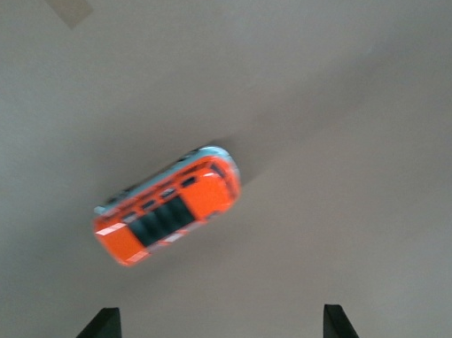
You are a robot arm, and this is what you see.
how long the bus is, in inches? Along its longest axis, the bus measures 4.7 inches.
